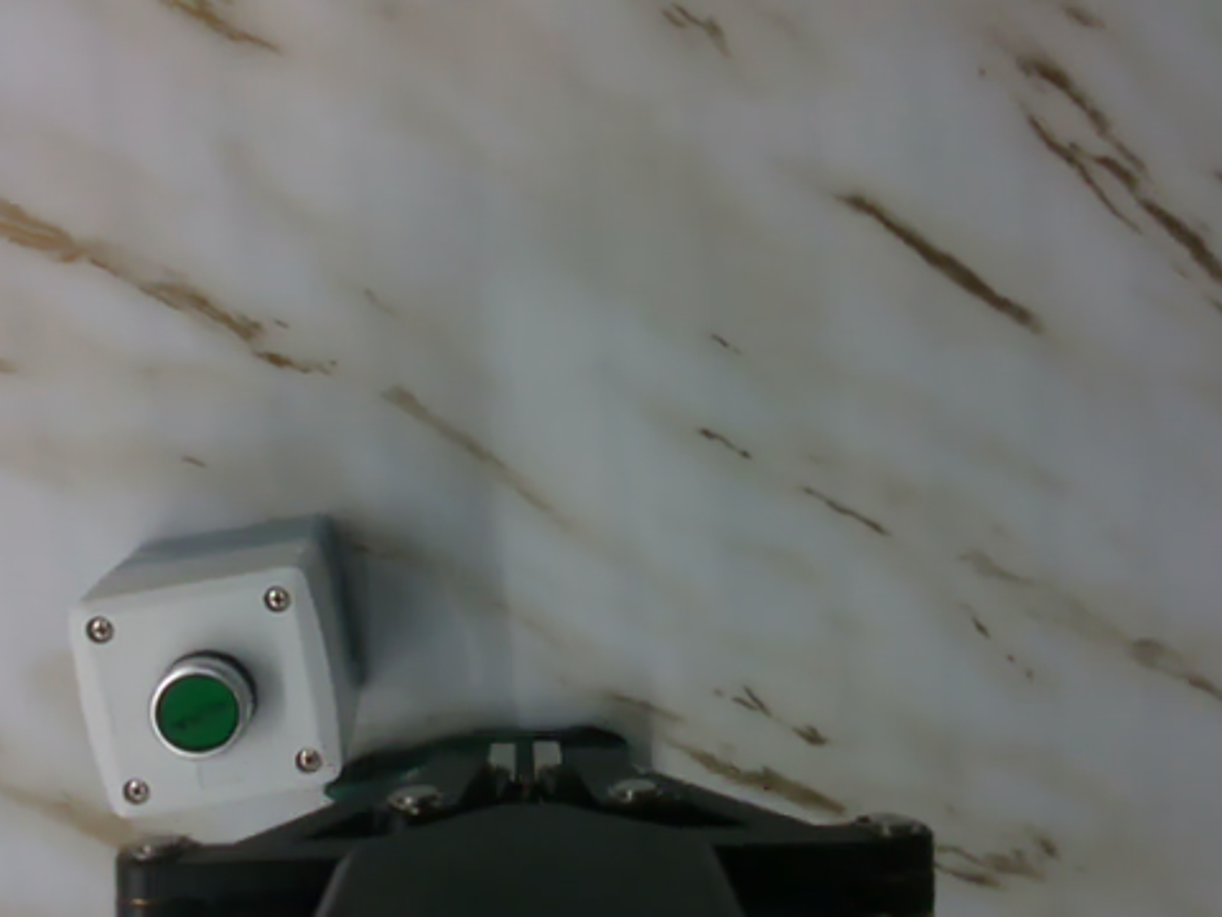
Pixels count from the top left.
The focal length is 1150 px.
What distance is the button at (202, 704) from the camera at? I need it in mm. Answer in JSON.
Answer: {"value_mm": 322}
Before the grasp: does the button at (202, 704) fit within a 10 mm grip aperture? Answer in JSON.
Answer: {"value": false}
